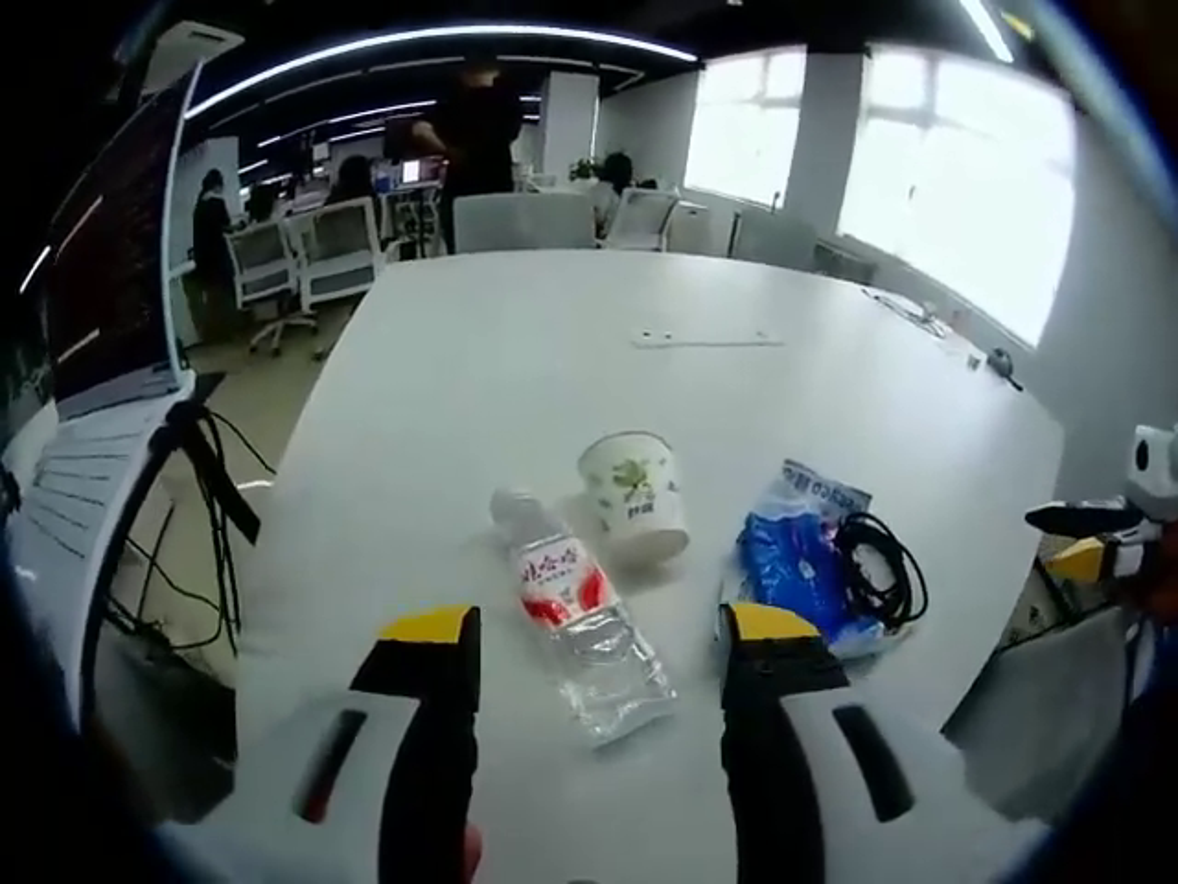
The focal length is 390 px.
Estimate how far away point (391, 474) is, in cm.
31.0
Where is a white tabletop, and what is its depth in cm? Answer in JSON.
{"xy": [499, 369], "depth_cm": 46.1}
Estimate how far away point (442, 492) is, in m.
0.302
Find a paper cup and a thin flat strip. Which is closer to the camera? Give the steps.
Paper cup: at (635, 494), depth ≈ 25.0 cm
Thin flat strip: at (705, 341), depth ≈ 58.2 cm
Depths: 25.0 < 58.2
Closer: paper cup
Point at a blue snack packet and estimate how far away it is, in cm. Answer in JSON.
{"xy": [796, 562], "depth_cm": 25.3}
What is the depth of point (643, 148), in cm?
451.3
